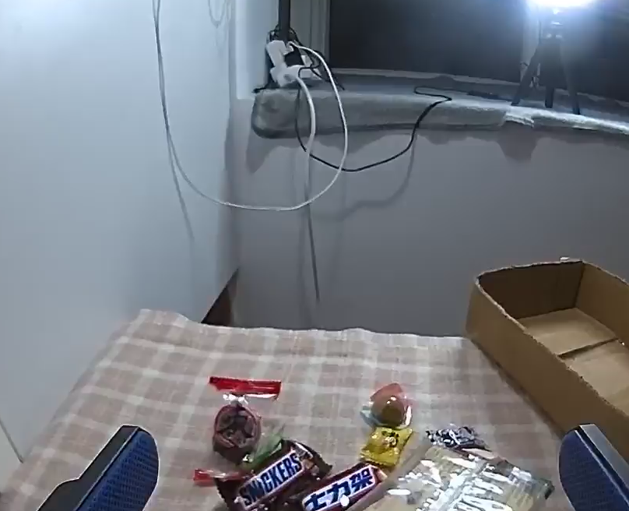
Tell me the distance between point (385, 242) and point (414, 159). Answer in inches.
About 6.2in.
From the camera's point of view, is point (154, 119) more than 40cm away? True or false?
true
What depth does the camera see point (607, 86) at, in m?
Close to 1.311m.
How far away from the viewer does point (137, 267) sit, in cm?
Depth: 52.5cm.
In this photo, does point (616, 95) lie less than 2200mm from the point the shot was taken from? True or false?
true
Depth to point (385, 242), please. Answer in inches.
The depth is 33.3in.
